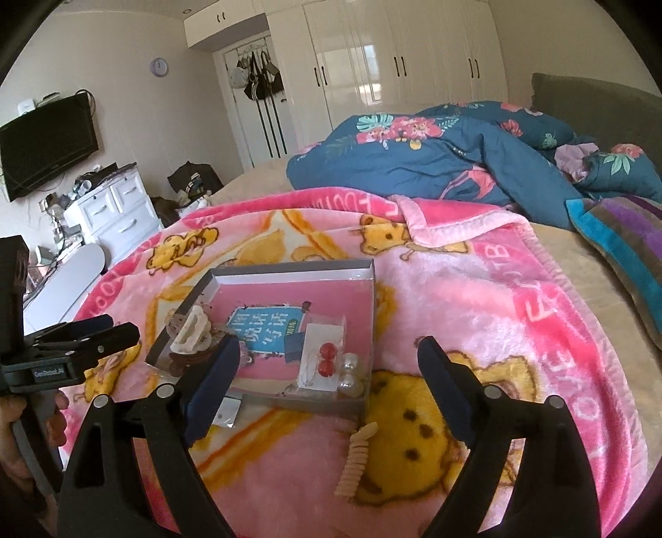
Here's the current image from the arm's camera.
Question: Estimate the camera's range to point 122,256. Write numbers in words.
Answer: one hundred thirteen centimetres

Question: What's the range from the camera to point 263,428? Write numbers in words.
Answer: twenty-three centimetres

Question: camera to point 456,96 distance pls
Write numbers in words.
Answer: one hundred eighty-seven centimetres

